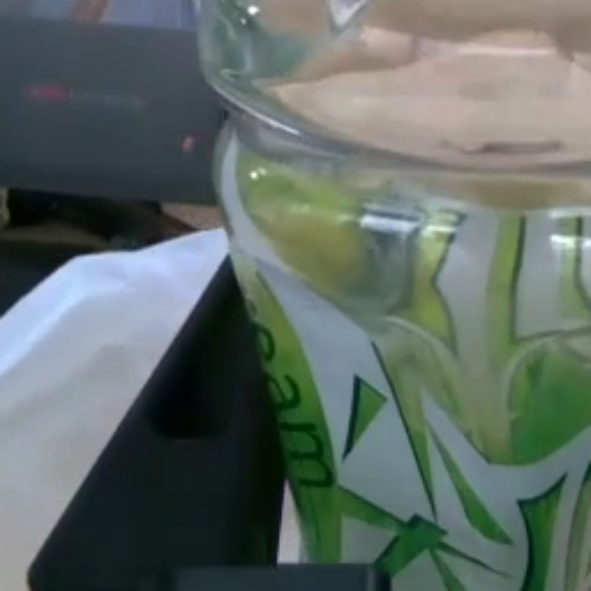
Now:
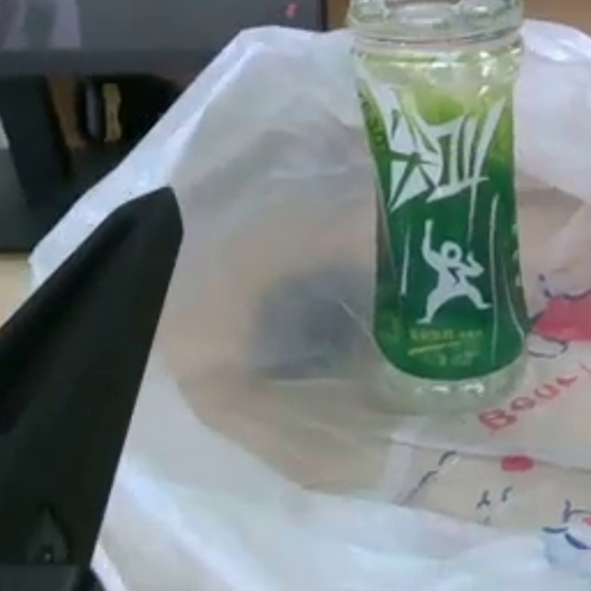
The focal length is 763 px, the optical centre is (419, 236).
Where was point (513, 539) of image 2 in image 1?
out of view
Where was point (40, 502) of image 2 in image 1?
on the gripper
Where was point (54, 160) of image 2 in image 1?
out of view
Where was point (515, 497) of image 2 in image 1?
out of view
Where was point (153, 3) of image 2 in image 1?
[40, 117]
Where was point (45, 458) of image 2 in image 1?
on the gripper
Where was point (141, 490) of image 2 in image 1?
out of view
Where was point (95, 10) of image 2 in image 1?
out of view
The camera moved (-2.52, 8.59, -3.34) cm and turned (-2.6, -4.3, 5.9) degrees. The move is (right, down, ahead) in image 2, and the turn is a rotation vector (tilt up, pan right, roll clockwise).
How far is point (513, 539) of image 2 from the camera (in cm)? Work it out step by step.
In image 1: out of view, so can't triangulate
Estimated depth: about 26.4 cm
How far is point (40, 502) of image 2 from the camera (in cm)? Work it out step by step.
In image 1: it moves with the camera, so can't triangulate
Estimated depth: about 7.6 cm
